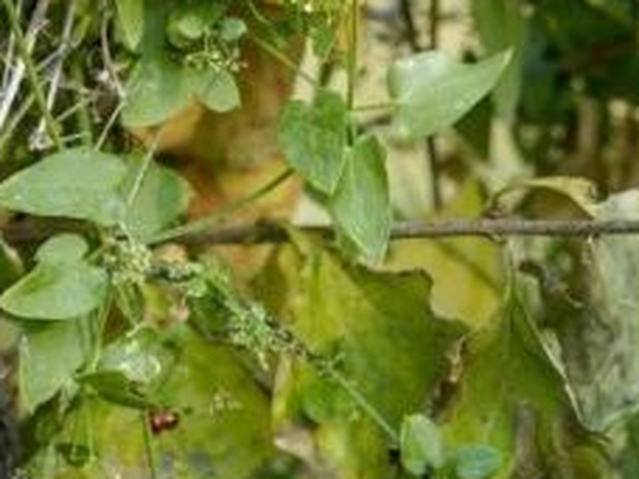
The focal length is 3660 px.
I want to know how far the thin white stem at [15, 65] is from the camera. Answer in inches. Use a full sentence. The estimated depth of the thin white stem at [15, 65] from the camera is 26.8 inches.
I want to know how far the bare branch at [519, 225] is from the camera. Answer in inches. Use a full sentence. The estimated depth of the bare branch at [519, 225] from the camera is 27.2 inches.
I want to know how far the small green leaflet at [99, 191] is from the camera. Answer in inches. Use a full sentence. The estimated depth of the small green leaflet at [99, 191] from the camera is 26.3 inches.
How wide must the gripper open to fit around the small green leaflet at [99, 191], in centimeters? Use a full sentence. The span of the small green leaflet at [99, 191] from edge to edge is 1.3 centimeters.
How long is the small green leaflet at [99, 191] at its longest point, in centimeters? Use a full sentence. Measured end to end, the small green leaflet at [99, 191] is approximately 3.4 centimeters.
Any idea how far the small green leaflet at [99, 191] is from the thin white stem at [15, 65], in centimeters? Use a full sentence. From the small green leaflet at [99, 191] to the thin white stem at [15, 65] it is 3.0 centimeters.
